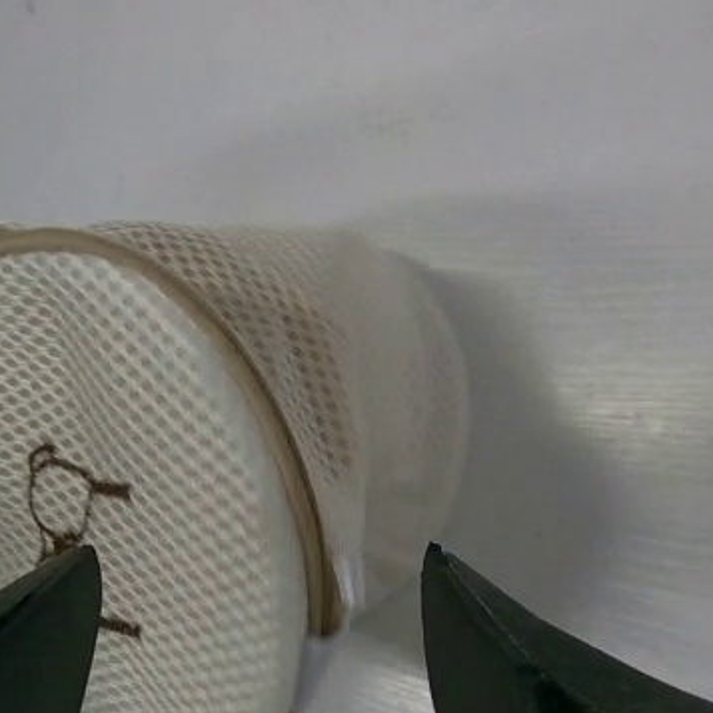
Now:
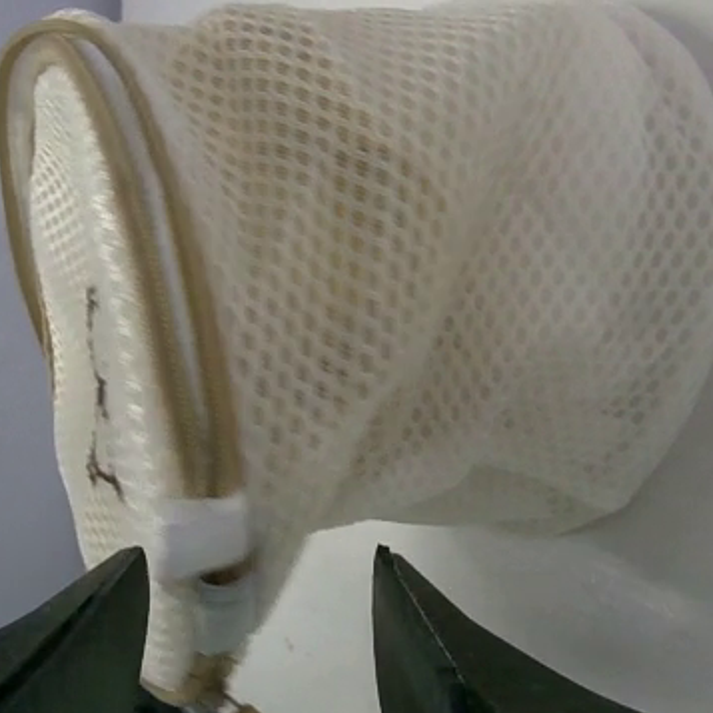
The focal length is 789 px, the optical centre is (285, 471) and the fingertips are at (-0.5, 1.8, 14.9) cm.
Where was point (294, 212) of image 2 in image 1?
[277, 357]
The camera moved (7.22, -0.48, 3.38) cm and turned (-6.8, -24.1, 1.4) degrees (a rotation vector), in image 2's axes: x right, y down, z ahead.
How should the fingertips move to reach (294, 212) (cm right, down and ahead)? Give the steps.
Same point in image 1: (277, 357)
Lens distortion: small
Corrected for the turn = (277, 357) rotated by (6.8, 24.1, -1.4) degrees = (629, 239)
Shift in x = 629 - 294 = 335 px
Pixels from centre = 629 - 285 = 344 px
Depth = (focal length * move right - pixels from centre * move ahead) / shift = (789 * 7.22 - 344 * 3.38) / 335 = (5696.58 - 1162.72) / 335 = 4533.86 / 335 = 13.5 cm
Right of the camera = (x - centre x) * depth / focal length = (294 - 285) * 13.5 / 789 = 0.2 cm
Down from the camera = (y - centre y) * depth / focal length = (212 - 471) * 13.5 / 789 = -4.4 cm
From the fingertips = (right, down, depth) - fingertips = (0.2, -4.4, 13.5) - (-0.5, 1.8, 14.9) = (0.7, -6.2, -1.4) cm
Between the fingers? no
